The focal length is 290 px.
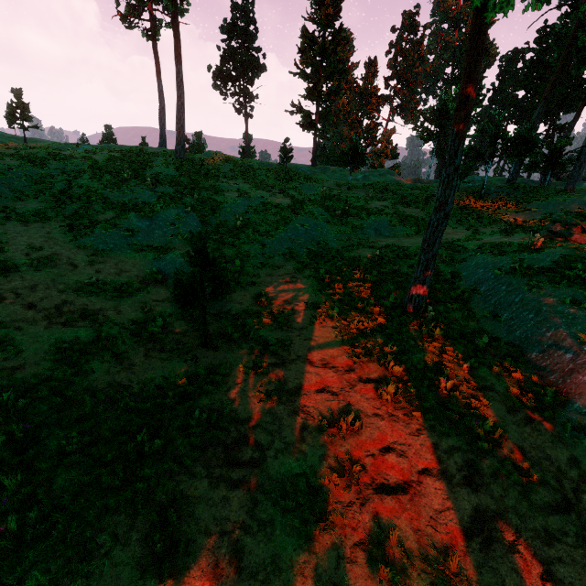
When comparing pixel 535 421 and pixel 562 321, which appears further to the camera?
pixel 562 321

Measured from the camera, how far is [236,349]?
360 inches

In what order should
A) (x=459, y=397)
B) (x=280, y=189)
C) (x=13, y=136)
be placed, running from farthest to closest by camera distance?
1. (x=13, y=136)
2. (x=280, y=189)
3. (x=459, y=397)

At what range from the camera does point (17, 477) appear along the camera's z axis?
16.3 ft

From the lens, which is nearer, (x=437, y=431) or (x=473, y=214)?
(x=437, y=431)

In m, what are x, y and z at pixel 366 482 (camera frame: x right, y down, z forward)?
(1.48, 3.80, 5.88)

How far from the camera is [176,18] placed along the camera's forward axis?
936 inches

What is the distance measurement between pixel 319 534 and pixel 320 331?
19.9 feet

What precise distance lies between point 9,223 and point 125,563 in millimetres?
17367

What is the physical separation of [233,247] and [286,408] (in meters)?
10.5

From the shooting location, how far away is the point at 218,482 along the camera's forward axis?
18.3 ft

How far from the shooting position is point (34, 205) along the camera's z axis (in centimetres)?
1716

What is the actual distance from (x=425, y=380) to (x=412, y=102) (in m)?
58.5

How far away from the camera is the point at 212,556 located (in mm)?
4609

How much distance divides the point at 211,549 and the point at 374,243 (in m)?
16.6

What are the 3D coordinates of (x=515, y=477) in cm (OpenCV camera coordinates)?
(455, 378, 601)

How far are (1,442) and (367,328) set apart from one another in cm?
980

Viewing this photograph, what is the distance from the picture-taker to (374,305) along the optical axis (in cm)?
1155

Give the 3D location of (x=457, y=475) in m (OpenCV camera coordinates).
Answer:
(3.44, 3.82, 6.13)

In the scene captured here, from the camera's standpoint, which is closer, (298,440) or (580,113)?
(298,440)

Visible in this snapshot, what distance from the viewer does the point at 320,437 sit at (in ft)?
22.0

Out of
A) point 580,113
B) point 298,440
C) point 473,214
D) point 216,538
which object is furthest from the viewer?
point 580,113

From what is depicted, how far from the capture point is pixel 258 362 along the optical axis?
8.66m
